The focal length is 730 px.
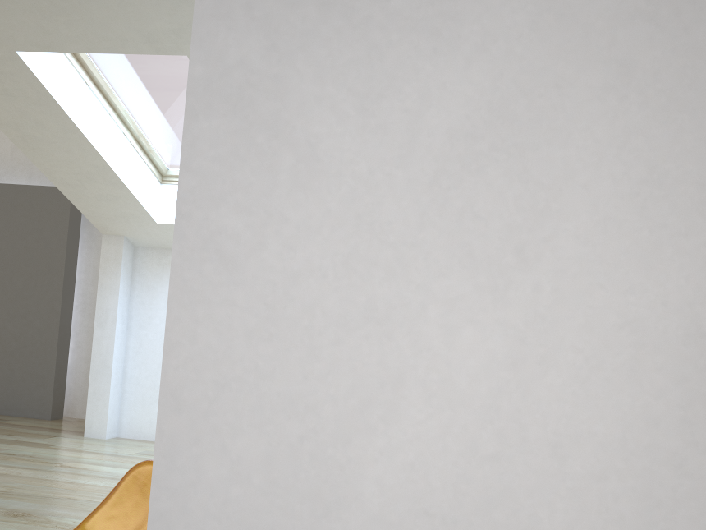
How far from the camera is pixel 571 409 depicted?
0.81 ft

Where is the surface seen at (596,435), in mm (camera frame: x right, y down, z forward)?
(85, 60, 245)

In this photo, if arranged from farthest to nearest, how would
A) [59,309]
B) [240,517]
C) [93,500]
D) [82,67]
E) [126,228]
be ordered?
[59,309] > [126,228] > [82,67] > [93,500] > [240,517]

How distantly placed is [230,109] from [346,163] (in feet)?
0.17

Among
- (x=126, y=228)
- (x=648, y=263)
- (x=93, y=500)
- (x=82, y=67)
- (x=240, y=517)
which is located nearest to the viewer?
(x=648, y=263)

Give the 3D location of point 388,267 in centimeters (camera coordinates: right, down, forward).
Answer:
(1, 0, 27)

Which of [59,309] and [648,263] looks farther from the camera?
[59,309]

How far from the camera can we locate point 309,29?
288mm

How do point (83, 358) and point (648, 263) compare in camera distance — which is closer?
point (648, 263)

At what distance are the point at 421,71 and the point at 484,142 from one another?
0.04 m

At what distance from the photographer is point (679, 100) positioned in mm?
252

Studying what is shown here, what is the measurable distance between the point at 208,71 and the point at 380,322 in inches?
4.7

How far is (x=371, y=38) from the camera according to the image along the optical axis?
0.28 meters

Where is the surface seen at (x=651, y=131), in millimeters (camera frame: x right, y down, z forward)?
(105, -47, 253)

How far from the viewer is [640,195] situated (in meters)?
0.25

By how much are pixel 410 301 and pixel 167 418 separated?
0.34ft

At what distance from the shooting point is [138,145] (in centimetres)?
576

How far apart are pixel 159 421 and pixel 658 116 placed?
8.5 inches

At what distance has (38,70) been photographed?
15.4 feet

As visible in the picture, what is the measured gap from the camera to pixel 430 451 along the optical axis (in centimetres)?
26

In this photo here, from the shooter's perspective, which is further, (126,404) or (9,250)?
(9,250)

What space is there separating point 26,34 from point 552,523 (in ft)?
15.4

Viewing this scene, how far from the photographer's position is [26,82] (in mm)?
4746
